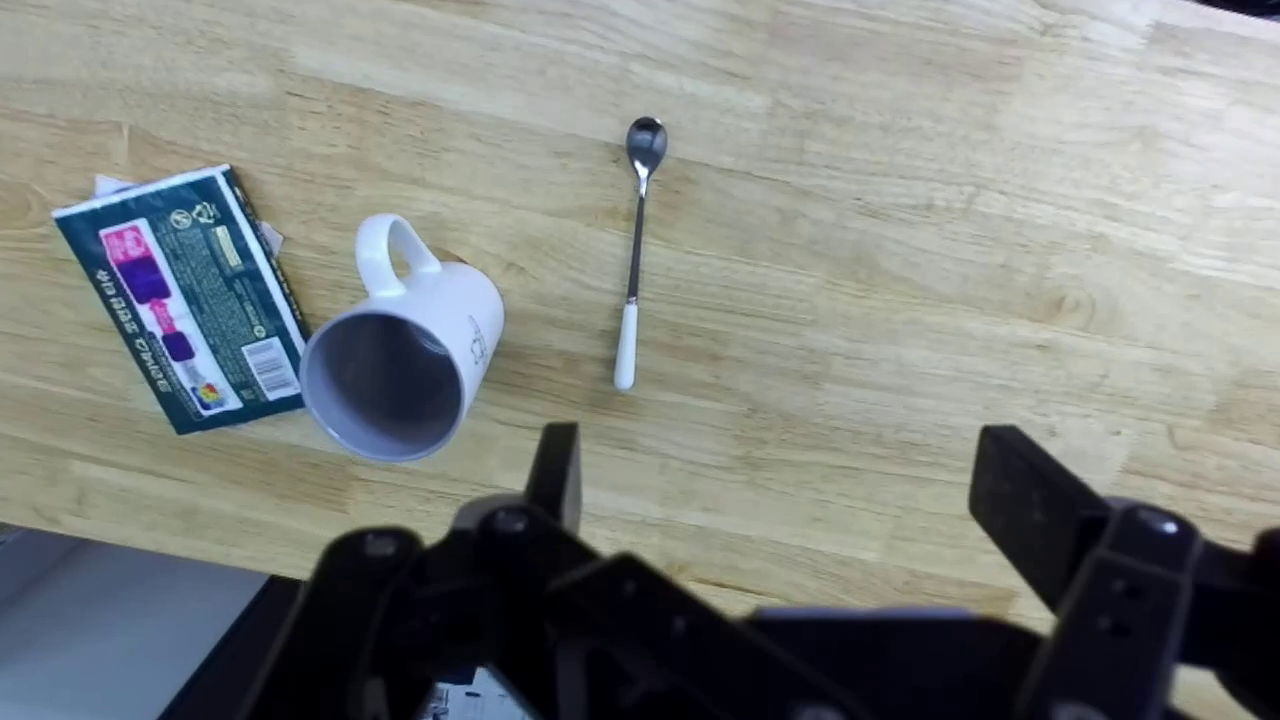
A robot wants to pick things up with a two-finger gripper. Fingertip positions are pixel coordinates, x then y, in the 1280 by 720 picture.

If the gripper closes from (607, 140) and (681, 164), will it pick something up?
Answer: Yes

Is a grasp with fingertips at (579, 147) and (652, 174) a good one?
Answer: No

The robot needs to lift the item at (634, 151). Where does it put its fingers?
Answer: [[615, 175], [675, 113]]

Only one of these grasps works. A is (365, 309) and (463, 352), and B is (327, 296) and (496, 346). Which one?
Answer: B

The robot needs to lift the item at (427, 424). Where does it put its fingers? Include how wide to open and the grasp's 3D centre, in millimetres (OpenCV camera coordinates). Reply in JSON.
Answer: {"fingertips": [[330, 300], [496, 360]], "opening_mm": 90, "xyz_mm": [-121, -17, 386]}

